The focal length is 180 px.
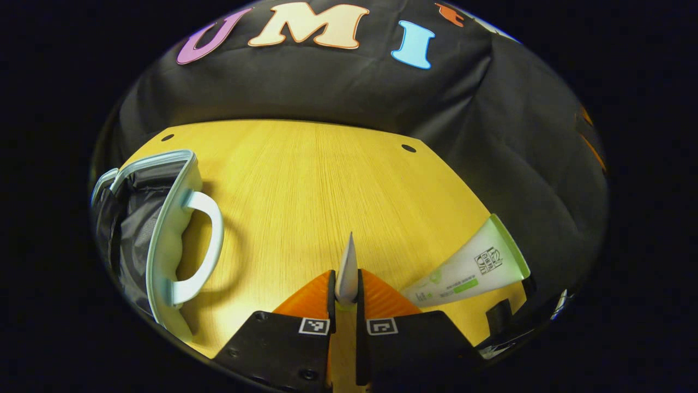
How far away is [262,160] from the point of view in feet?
1.048

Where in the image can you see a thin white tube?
(347, 269)

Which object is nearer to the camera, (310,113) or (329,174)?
(329,174)

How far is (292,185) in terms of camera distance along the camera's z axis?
0.281m

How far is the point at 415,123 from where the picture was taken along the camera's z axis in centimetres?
59.4

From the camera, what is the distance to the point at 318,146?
407mm

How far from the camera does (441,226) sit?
0.932 feet

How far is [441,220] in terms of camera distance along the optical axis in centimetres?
29.7

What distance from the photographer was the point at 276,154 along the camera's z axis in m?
0.345

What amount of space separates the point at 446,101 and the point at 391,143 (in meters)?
0.357

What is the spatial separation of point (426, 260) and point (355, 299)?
0.166 metres

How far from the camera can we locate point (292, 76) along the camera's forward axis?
1.262 ft

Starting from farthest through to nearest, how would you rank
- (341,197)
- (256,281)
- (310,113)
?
1. (310,113)
2. (341,197)
3. (256,281)

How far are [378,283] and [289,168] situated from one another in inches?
11.05

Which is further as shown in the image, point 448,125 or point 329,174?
point 448,125

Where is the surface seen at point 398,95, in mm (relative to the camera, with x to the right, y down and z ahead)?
(174, -415, 487)

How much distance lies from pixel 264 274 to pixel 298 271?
4.0cm

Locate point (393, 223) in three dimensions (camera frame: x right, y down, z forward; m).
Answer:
(0.072, 0.041, 0.267)
